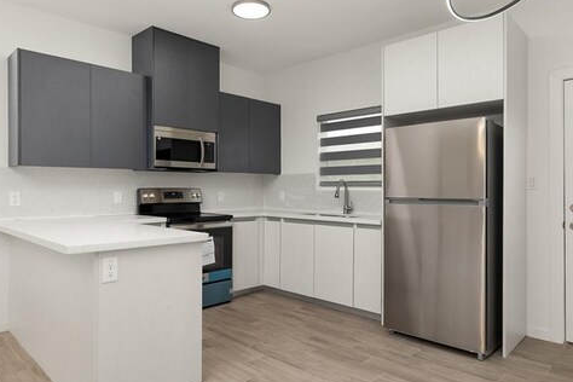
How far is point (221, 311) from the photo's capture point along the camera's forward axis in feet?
12.8

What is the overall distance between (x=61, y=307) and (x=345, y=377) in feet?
5.67

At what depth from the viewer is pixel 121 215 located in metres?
3.81

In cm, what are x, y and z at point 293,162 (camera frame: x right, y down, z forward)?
(7, -34, 501)

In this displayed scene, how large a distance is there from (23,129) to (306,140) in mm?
2872

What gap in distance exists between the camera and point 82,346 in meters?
2.07

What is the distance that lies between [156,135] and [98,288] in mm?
2022

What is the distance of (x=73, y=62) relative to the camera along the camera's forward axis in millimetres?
3251

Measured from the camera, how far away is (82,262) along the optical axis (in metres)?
2.05

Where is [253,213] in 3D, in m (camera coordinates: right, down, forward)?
(-0.38, 0.25, 4.69)

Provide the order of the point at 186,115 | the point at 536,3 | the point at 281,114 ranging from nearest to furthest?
the point at 536,3, the point at 186,115, the point at 281,114

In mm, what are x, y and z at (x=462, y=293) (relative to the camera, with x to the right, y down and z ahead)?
(1206, 704, 2959)

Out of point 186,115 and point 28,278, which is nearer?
point 28,278

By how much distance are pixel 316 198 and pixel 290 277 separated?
951 millimetres

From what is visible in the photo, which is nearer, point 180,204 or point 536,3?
point 536,3

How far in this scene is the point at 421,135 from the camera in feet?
10.2

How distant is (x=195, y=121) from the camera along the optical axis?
13.2ft

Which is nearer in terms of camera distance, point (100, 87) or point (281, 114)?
point (100, 87)

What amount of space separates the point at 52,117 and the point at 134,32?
1207 mm

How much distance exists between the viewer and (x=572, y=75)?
3181 mm

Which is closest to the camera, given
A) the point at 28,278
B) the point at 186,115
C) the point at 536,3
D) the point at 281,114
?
the point at 28,278

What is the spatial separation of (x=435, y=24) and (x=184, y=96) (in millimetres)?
2345

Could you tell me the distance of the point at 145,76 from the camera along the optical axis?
3726mm
